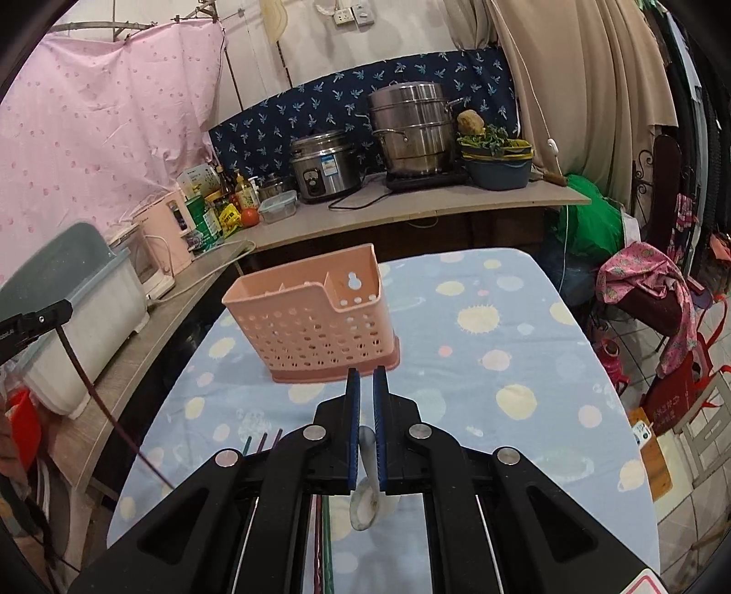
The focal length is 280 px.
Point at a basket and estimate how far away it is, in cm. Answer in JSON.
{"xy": [315, 318], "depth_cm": 30.4}
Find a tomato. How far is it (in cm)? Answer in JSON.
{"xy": [250, 215], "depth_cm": 98.4}
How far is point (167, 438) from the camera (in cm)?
32.5
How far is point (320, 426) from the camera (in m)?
0.077
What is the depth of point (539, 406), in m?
0.247
